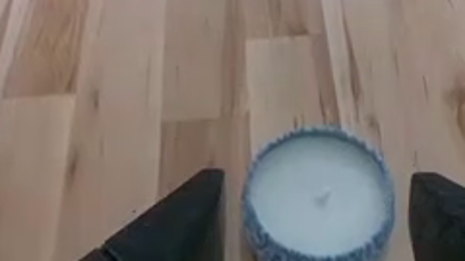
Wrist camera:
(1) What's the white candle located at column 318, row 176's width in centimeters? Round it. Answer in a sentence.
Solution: For the white candle located at column 318, row 176, the width is 6 cm.
